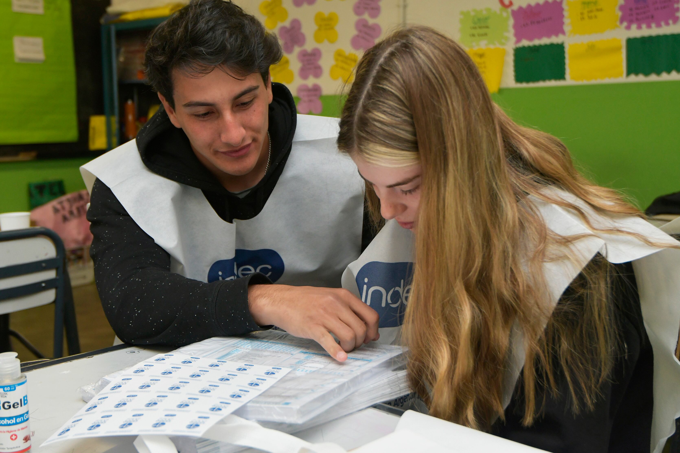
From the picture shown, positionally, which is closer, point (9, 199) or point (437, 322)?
point (437, 322)

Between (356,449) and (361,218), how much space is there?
87cm

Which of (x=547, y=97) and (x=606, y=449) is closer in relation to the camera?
(x=606, y=449)

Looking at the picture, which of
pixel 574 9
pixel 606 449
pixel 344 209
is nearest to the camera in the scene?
pixel 606 449

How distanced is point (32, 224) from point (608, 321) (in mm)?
3586

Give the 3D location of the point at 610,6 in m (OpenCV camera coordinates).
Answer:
(0.92, -0.75, 1.93)

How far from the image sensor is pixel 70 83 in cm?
368

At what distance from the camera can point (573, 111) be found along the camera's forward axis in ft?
6.81

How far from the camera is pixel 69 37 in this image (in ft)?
12.0

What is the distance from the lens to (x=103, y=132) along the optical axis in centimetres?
388

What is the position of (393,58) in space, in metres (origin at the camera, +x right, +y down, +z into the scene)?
(0.07, -0.23, 0.77)

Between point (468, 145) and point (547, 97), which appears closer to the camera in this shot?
point (468, 145)

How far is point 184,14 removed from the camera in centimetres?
124

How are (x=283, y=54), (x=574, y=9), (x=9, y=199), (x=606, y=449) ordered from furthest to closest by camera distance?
(x=9, y=199) → (x=283, y=54) → (x=574, y=9) → (x=606, y=449)

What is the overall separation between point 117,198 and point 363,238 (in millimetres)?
594

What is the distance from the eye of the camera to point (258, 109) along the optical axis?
127cm

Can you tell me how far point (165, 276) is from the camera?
1.04 meters

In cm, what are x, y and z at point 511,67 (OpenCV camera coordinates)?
(66, -62, 219)

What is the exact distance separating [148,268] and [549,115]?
5.36 feet

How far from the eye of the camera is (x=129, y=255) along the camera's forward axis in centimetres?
115

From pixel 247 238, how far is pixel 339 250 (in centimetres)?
23

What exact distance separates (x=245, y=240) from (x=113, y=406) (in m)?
0.76

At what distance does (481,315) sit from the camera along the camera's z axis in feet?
2.51
